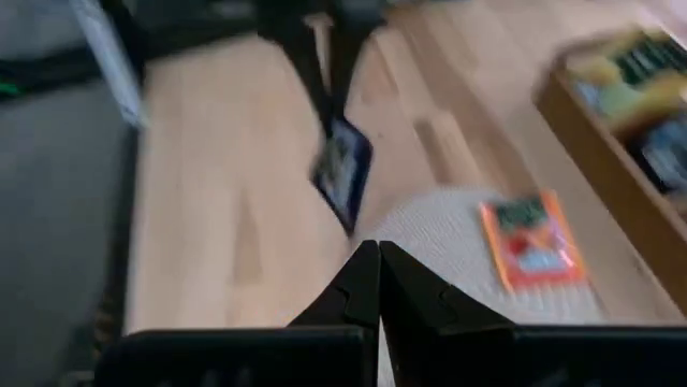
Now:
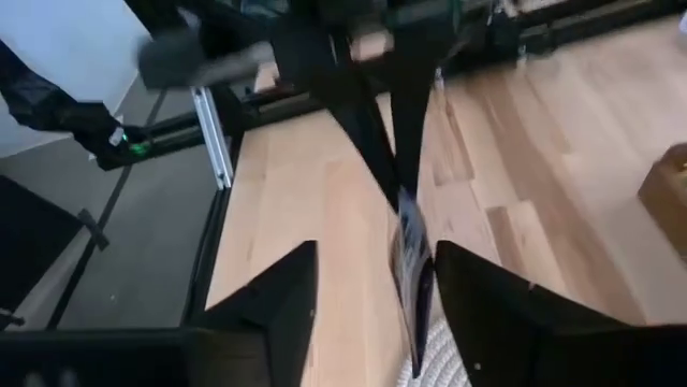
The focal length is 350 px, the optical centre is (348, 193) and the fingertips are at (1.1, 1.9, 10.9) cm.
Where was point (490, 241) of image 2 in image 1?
[419, 148]
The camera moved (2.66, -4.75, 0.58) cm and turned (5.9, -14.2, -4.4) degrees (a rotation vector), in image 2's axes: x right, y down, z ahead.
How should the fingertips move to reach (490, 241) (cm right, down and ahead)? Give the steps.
Same point in image 1: (419, 148)
Lens distortion: small
Without the rotation = (419, 148) rotated by (-5.9, 14.2, 4.4) degrees = (517, 192)
Parallax in y = 192 - 241 = -49 px
Pixels from centre = 192 - 193 = -1 px
Depth = (focal length * move down - pixels from centre * move ahead) / parallax = (350 * (-4.75) - (-1) * 0.58) / (-49) = (-1662.5 - (-0.58)) / (-49) = -1661.92 / (-49) = 33.9 cm
Right of the camera = (x - centre x) * depth / focal length = (490 - 348) * 33.9 / 350 = 13.8 cm
Down from the camera = (y - centre y) * depth / focal length = (241 - 193) * 33.9 / 350 = 4.6 cm
From the fingertips = (right, down, depth) - fingertips = (13.8, 4.6, 33.9) - (1.1, 1.9, 10.9) = (12.7, 2.7, 23.0) cm
Between the fingers? no
